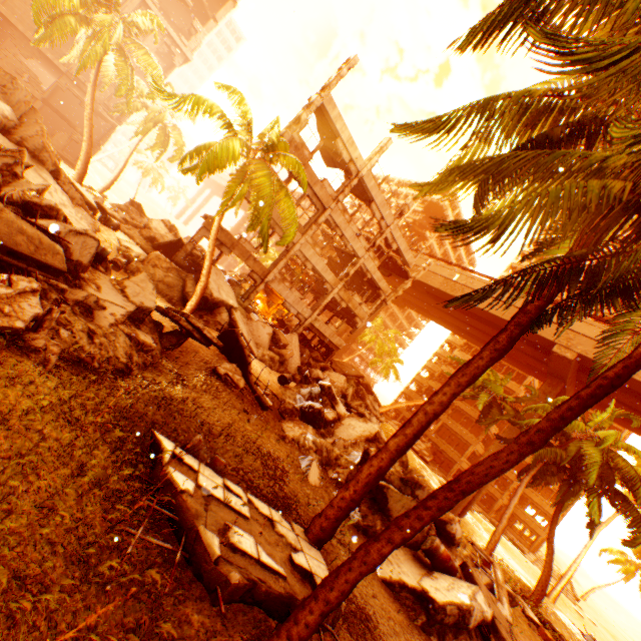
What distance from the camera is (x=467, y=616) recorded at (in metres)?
7.16

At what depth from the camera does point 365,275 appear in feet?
90.5

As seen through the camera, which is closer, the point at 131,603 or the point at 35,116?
the point at 131,603

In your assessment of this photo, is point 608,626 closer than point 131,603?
No

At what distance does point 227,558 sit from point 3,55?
129ft

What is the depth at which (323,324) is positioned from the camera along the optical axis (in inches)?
973

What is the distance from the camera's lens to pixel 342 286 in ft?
79.0

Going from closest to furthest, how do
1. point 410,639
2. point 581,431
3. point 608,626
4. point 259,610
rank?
point 259,610 → point 410,639 → point 581,431 → point 608,626

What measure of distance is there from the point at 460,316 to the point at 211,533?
38.3 metres

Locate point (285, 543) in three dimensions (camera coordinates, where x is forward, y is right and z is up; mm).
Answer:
(5559, -599, -3865)

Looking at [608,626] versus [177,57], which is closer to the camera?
[177,57]

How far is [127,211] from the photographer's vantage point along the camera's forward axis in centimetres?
2306

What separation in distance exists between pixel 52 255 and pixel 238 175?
709cm

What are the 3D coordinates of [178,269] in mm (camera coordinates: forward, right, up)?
(16125, -7130, 2545)

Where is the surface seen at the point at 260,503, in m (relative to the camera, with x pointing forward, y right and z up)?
(6.38, -1.19, -3.64)

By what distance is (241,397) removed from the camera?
11.1 metres

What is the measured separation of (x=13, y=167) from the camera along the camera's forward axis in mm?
7480

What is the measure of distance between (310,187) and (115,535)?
18.9 meters

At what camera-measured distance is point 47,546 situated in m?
2.93

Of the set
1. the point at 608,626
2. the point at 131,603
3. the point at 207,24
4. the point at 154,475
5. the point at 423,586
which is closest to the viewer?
the point at 131,603

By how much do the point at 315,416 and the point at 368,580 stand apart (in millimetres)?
6546

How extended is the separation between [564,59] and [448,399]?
4.83m

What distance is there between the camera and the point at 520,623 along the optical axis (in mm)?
11930
